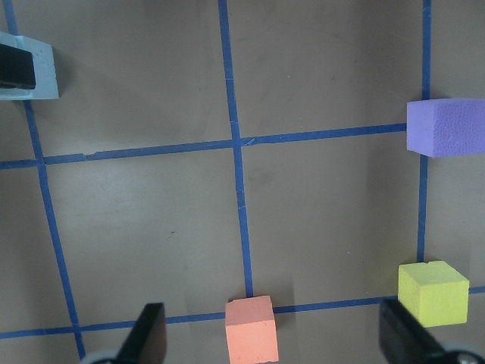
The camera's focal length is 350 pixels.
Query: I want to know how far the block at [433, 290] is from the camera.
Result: 42.3 centimeters
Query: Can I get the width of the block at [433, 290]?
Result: 8.4 centimeters
